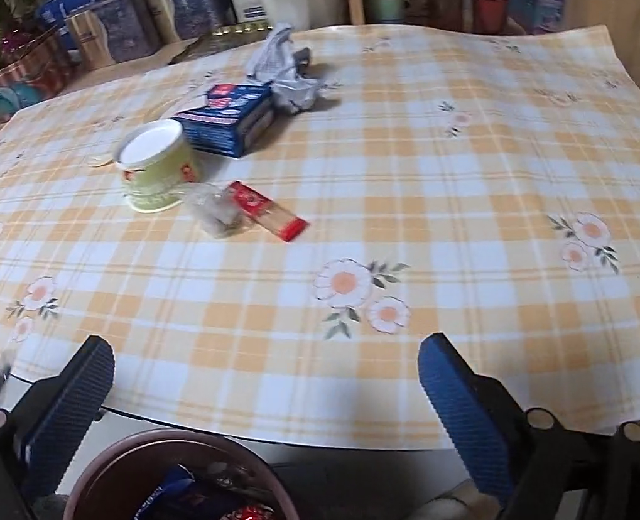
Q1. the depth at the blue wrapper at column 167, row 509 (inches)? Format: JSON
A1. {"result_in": 14.5}

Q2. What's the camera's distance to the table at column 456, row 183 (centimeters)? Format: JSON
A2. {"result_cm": 31.2}

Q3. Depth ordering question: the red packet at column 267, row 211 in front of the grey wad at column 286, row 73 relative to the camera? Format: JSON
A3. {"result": true}

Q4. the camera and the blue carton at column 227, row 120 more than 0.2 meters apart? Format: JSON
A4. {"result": true}

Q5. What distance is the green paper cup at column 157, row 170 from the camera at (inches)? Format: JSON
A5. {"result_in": 12.1}

